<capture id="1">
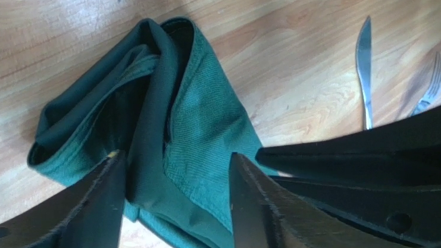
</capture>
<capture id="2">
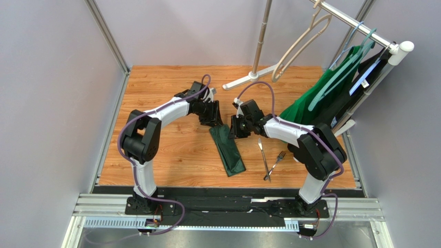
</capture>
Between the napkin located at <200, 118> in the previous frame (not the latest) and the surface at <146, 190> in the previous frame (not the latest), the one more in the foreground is the surface at <146, 190> in the previous frame (not the latest).
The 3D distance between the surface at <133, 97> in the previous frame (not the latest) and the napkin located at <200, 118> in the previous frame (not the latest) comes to 4.4 centimetres.
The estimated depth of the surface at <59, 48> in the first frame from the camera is 15.5 centimetres.
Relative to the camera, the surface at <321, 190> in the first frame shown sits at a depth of 17.8 centimetres.
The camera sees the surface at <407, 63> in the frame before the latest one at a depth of 35.3 centimetres.
